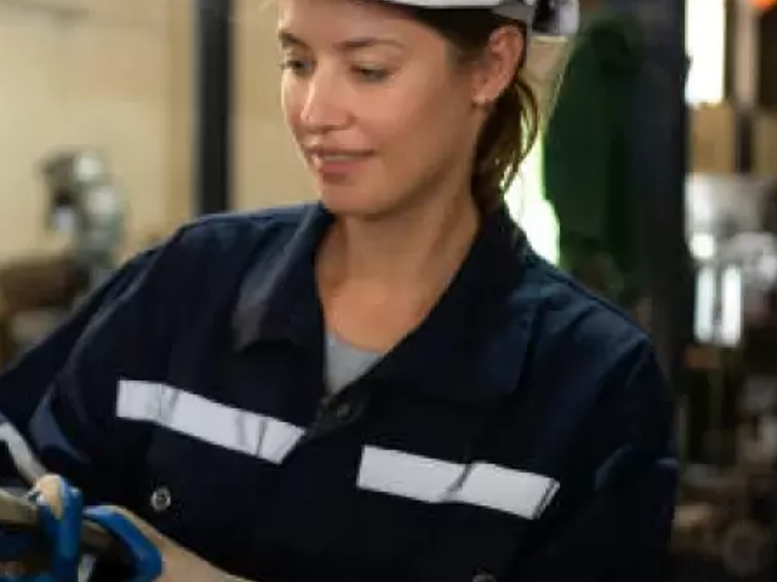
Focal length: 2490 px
[INFO] the reflective stripe on chest near 372,457 depth (from camera): 1.86 m
